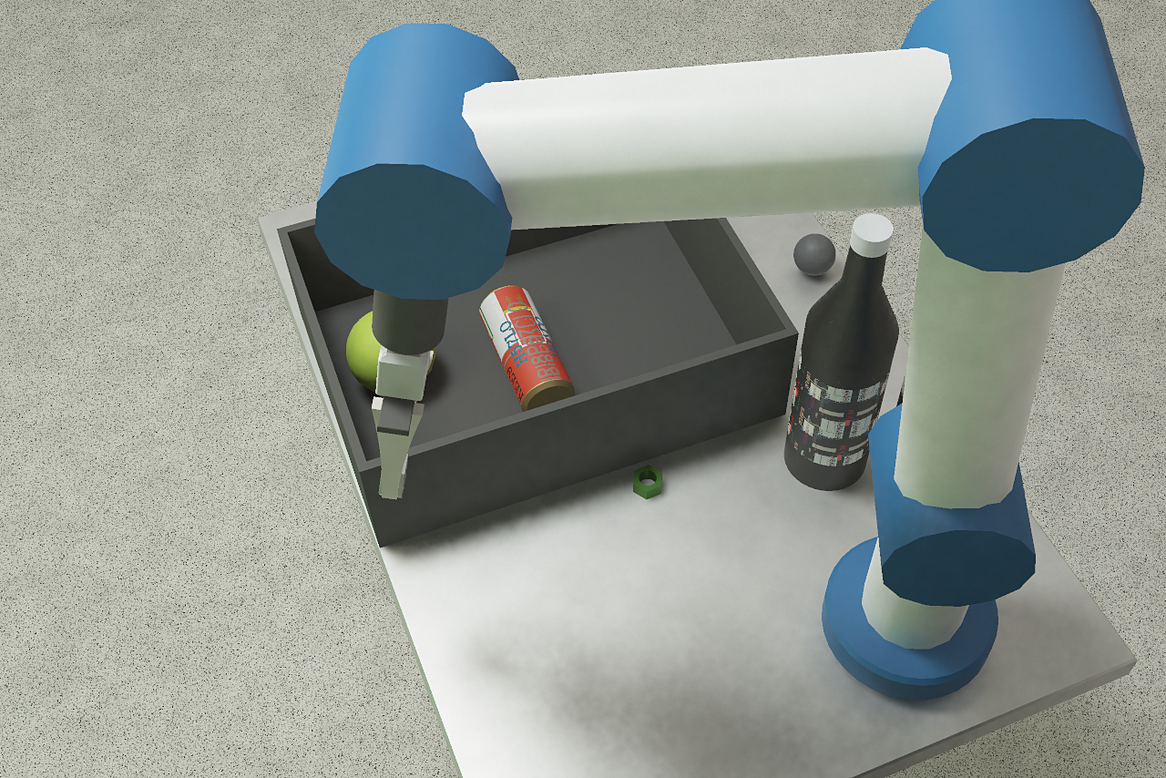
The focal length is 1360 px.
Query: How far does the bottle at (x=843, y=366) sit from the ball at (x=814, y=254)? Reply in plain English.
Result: approx 0.30 m
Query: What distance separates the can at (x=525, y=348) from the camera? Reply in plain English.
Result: I'd estimate 1.27 m.
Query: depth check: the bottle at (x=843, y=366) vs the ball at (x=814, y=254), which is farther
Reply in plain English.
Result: The farther one is the ball.
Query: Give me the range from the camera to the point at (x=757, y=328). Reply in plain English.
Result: Looks like 1.27 m.
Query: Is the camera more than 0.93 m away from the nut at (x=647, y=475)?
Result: Yes
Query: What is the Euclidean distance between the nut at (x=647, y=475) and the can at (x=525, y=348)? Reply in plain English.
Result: roughly 0.17 m
